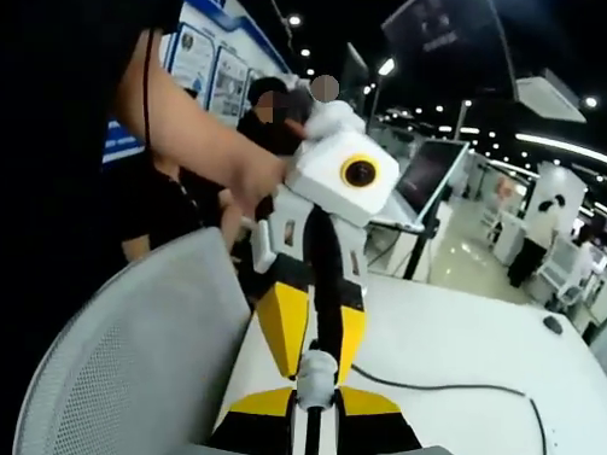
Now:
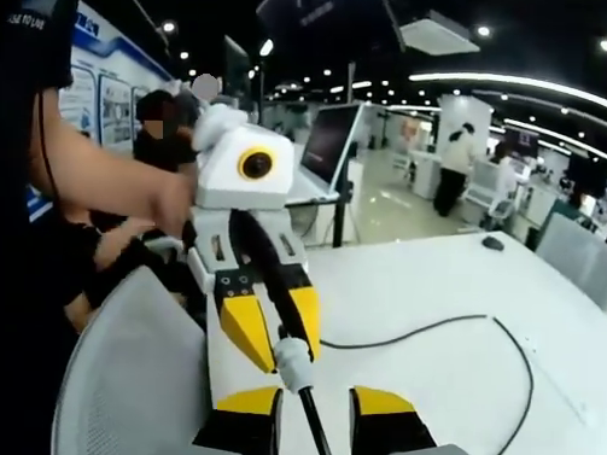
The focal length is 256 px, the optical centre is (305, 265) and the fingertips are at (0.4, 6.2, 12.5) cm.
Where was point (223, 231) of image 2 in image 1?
[301, 220]
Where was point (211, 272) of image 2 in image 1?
[274, 251]
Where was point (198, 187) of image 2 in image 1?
[293, 170]
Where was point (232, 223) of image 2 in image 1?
[310, 219]
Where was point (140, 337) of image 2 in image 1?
[186, 294]
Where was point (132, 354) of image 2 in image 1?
[170, 305]
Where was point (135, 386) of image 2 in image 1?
[160, 336]
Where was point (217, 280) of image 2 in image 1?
[276, 262]
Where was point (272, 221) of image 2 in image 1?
[347, 235]
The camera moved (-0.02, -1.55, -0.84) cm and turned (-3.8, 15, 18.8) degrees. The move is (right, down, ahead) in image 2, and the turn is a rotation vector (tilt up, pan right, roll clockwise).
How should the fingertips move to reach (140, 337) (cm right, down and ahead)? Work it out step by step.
Same point in image 1: (186, 294)
Lens distortion: too large to triangulate
Estimated depth ≈ 27.1 cm
Right of the camera ≈ -21.3 cm
Down from the camera ≈ 9.3 cm
From the fingertips = (right, down, depth) - fingertips = (-21.3, 9.3, 27.1) - (0.4, 6.2, 12.5) = (-21.7, 3.1, 14.6) cm
Between the fingers? no
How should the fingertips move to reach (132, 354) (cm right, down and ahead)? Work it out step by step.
Same point in image 1: (170, 305)
Lens distortion: too large to triangulate
Estimated depth ≈ 24.6 cm
Right of the camera ≈ -21.1 cm
Down from the camera ≈ 10.8 cm
From the fingertips = (right, down, depth) - fingertips = (-21.1, 10.8, 24.6) - (0.4, 6.2, 12.5) = (-21.5, 4.6, 12.1) cm
Between the fingers? no
